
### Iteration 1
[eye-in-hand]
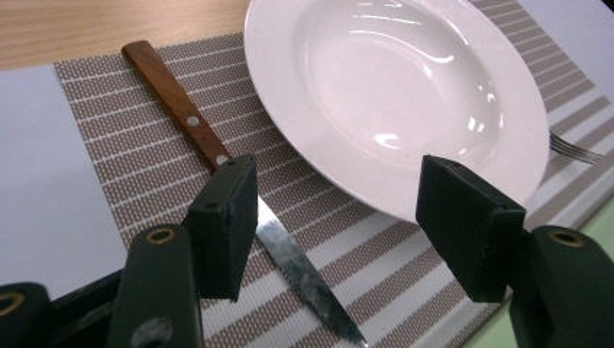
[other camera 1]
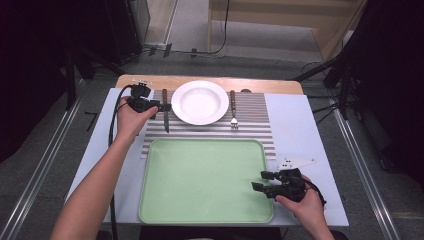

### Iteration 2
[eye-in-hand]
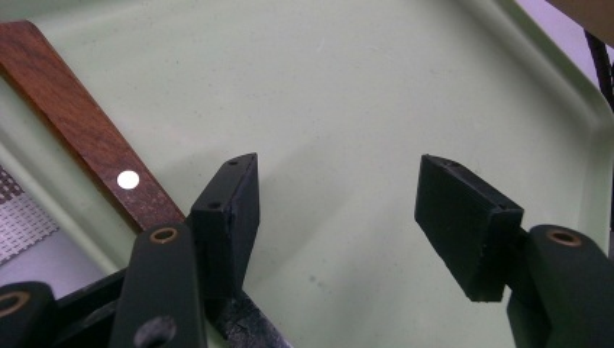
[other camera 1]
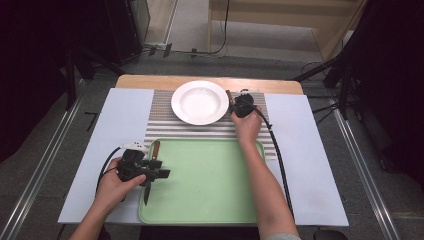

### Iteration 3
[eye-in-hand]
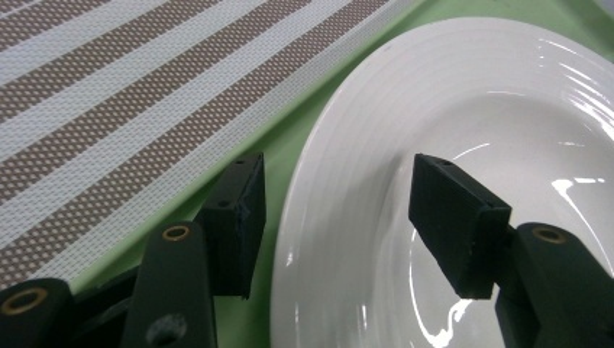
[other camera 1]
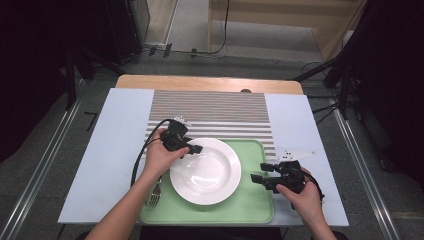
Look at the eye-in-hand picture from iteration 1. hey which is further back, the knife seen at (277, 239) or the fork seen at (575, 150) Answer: The fork.
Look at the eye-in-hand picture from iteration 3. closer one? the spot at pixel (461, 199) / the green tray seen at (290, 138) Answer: The spot at pixel (461, 199).
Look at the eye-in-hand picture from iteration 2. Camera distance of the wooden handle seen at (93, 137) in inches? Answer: 3.7 inches.
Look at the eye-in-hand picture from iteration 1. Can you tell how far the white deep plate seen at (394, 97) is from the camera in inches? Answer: 8.8 inches.
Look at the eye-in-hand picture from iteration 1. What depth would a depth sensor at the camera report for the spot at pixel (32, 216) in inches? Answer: 5.5 inches.
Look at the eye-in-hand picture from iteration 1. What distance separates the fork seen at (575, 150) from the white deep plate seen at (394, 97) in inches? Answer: 7.1 inches.
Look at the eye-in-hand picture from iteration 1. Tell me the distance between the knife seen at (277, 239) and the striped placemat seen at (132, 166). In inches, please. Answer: 3.3 inches.
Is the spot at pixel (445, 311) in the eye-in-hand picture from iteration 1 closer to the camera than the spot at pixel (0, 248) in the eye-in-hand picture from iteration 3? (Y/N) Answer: N.
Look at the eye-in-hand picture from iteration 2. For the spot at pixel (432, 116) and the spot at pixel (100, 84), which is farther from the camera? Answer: The spot at pixel (432, 116).
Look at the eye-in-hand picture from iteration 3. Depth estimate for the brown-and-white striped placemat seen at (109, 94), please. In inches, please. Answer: 4.5 inches.
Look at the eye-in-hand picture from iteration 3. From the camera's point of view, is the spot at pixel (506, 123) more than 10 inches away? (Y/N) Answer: N.
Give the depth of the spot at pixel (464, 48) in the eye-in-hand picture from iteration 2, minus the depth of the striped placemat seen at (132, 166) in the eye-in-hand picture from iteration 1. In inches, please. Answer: 3.2 inches.
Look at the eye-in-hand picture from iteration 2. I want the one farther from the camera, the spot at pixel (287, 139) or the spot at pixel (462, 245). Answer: The spot at pixel (287, 139).
